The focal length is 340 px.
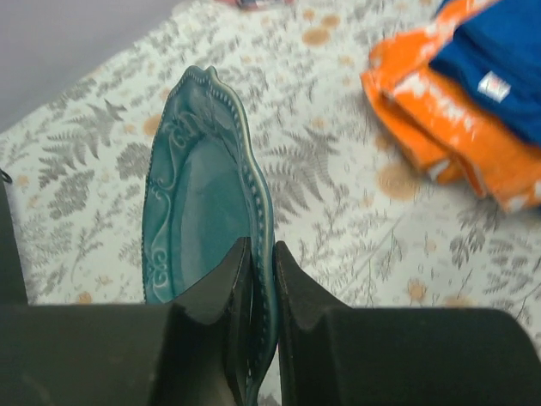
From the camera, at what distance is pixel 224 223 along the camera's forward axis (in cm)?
18.9

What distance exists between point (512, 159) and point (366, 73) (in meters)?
0.18

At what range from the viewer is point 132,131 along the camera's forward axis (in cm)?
45.1

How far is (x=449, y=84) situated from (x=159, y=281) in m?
0.34

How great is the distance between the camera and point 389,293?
1.029ft

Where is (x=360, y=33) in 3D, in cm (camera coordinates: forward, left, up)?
(48.5, -12.9, 24.3)

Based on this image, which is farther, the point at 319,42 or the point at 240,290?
the point at 319,42

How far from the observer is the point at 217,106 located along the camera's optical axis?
0.17 meters

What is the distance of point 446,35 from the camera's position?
39.1 cm

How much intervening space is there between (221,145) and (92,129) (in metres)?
0.36

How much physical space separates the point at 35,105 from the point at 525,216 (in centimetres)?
66.0

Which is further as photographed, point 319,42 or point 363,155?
point 319,42

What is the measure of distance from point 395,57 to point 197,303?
0.41 meters

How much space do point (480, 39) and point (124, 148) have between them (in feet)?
1.39

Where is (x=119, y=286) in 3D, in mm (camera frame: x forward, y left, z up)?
(350, 159, -88)

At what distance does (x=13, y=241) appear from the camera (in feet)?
1.19

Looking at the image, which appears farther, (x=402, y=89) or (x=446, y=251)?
(x=402, y=89)

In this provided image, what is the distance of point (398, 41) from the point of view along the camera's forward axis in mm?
409

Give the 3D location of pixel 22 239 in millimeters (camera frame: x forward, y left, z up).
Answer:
(393, 296, -43)

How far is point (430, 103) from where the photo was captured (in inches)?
13.78

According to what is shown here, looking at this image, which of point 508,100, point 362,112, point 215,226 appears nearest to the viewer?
point 215,226

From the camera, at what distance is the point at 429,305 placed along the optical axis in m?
0.30

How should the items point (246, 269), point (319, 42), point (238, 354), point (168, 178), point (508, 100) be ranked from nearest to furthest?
point (238, 354)
point (246, 269)
point (168, 178)
point (508, 100)
point (319, 42)
